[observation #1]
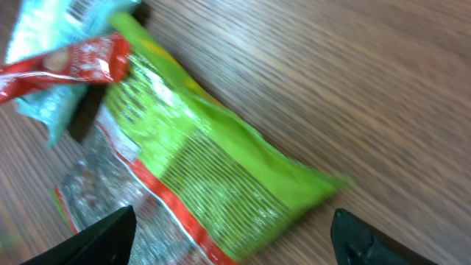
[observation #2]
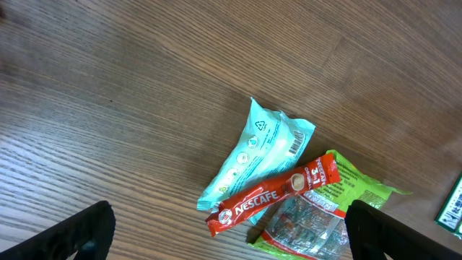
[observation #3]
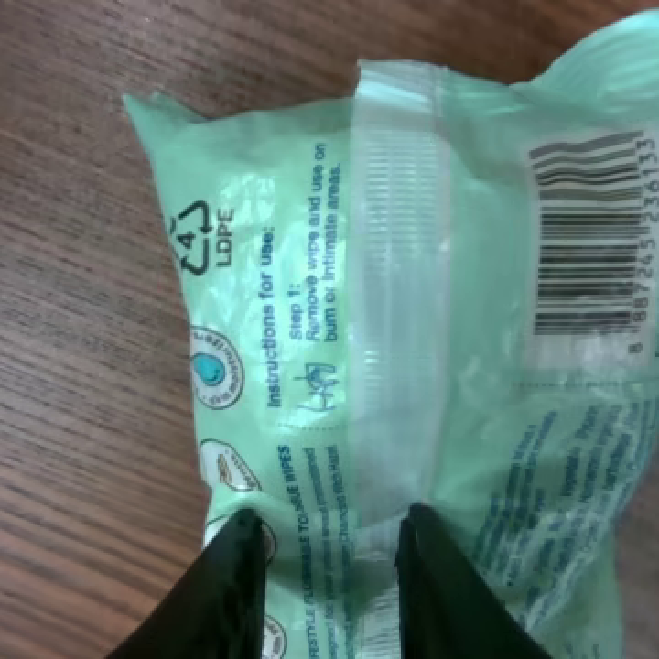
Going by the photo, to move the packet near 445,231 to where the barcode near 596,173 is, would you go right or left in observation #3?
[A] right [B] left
[A]

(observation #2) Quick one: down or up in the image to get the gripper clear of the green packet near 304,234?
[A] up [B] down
[A]

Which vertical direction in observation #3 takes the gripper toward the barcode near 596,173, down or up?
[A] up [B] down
[A]

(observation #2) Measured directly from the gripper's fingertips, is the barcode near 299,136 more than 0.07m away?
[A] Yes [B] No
[A]

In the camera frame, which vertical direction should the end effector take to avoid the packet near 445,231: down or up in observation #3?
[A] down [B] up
[A]

